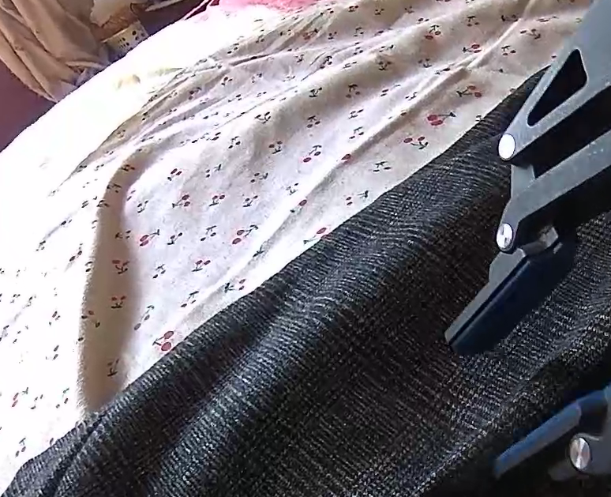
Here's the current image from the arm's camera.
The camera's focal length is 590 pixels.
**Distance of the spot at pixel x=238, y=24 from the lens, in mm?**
Around 842 mm.

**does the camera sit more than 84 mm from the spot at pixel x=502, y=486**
Yep.

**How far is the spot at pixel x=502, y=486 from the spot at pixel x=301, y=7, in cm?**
Around 76.8 cm.

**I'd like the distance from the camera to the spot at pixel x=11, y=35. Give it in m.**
Around 1.810 m.

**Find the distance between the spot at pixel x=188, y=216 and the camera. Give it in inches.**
Around 16.3 in.

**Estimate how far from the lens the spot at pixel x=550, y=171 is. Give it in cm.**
Around 14.4 cm.

